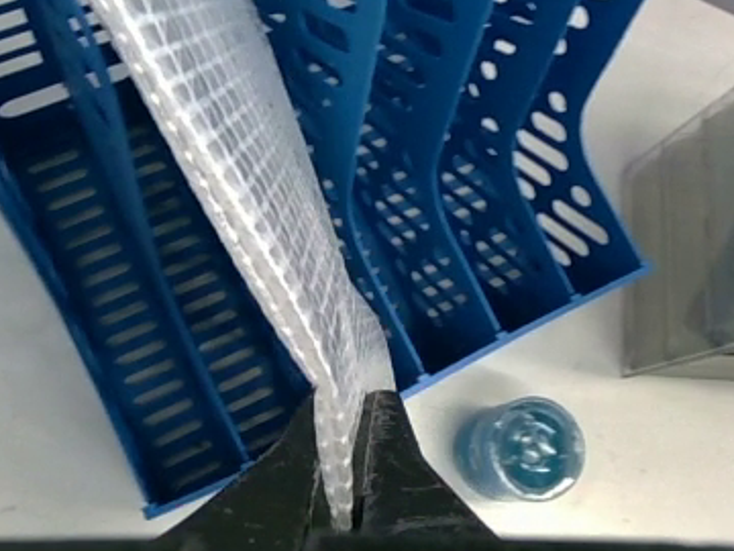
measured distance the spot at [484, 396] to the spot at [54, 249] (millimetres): 309
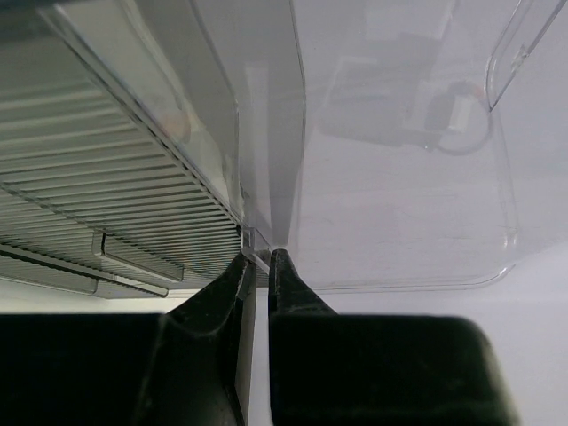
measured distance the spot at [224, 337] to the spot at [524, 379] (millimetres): 746
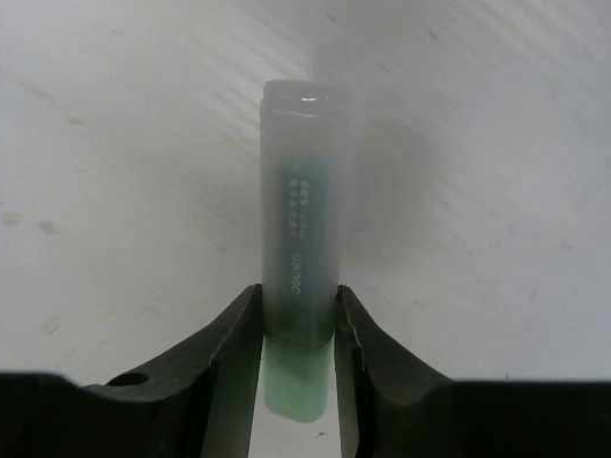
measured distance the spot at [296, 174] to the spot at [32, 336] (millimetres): 165
